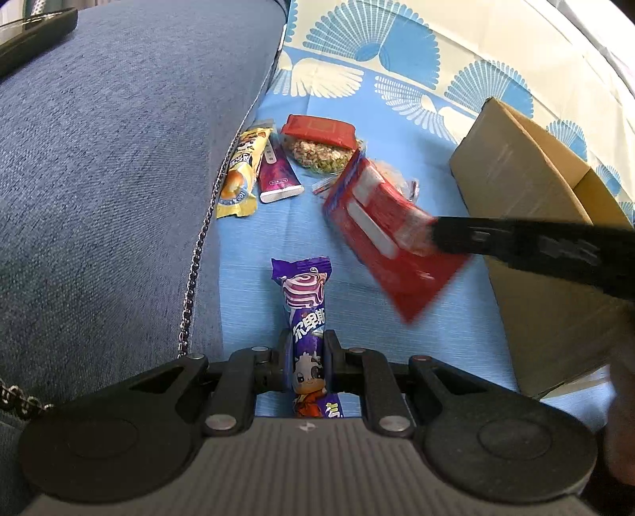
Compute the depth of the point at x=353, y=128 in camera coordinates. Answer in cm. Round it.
31

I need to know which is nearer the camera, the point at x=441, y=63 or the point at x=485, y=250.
point at x=485, y=250

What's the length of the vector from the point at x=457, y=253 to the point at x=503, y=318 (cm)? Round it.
14

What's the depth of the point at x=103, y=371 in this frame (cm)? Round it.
7

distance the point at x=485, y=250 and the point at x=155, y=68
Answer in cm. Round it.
20

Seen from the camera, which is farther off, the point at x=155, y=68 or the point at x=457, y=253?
point at x=457, y=253

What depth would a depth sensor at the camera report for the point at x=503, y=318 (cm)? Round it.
24

